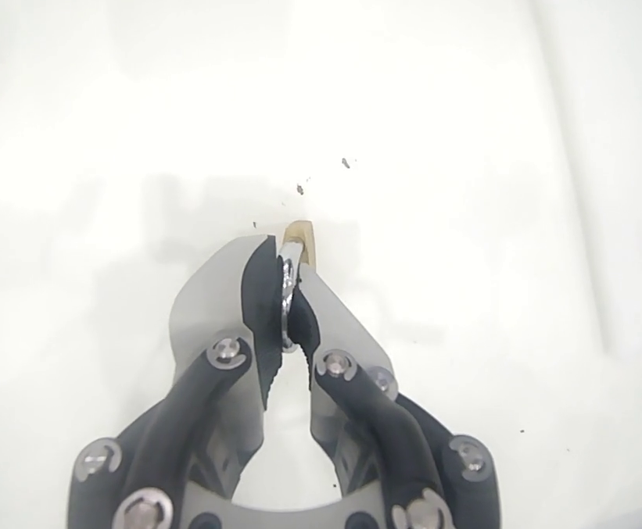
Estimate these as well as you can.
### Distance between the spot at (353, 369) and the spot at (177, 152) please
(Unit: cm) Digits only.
11.3

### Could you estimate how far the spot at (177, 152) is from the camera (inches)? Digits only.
5.8

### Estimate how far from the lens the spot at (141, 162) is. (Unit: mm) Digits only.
146

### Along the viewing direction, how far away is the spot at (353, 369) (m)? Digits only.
0.090

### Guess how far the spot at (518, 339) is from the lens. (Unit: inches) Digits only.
8.0

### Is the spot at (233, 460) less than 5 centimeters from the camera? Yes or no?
No

